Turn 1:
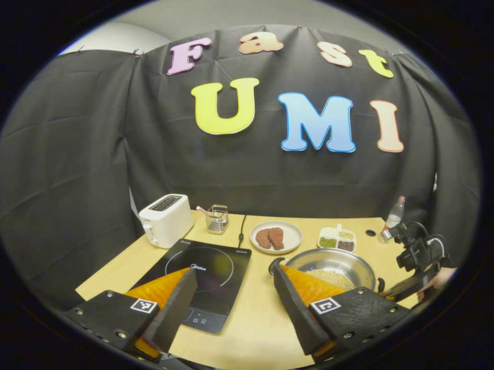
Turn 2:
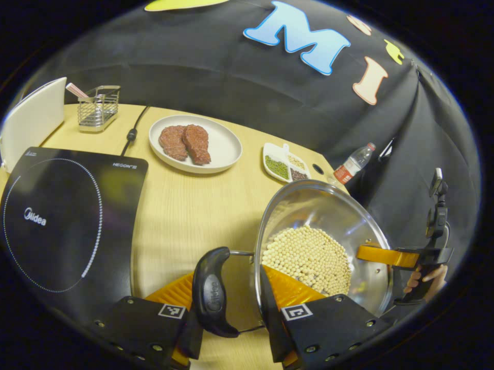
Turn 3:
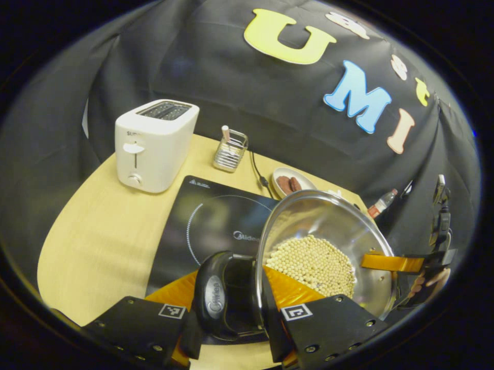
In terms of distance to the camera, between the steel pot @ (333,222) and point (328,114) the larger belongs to point (328,114).
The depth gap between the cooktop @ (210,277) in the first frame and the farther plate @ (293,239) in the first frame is 0.231 m.
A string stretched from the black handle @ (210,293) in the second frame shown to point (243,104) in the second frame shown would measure 0.479 m.
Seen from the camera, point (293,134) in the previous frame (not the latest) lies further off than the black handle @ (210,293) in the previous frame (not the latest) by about 0.473 m.
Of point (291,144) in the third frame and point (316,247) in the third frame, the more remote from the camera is point (291,144) in the third frame.
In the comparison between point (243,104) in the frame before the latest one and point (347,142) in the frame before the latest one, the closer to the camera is point (243,104) in the frame before the latest one.
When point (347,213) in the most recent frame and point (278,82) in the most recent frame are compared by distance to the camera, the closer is point (347,213) in the most recent frame.
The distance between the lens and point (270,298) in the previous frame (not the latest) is 0.079 m.
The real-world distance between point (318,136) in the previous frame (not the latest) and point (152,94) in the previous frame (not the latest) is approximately 0.591 m.
